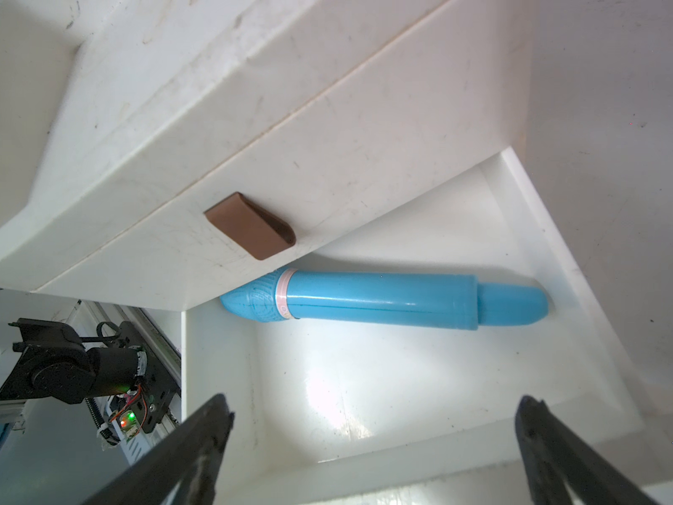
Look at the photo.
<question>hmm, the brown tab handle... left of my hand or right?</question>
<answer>left</answer>
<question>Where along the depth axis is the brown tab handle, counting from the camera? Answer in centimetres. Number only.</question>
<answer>12.7</answer>
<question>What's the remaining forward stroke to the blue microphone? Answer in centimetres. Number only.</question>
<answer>8.9</answer>
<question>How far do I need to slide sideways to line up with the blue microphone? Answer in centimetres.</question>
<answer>right by 0.8</answer>
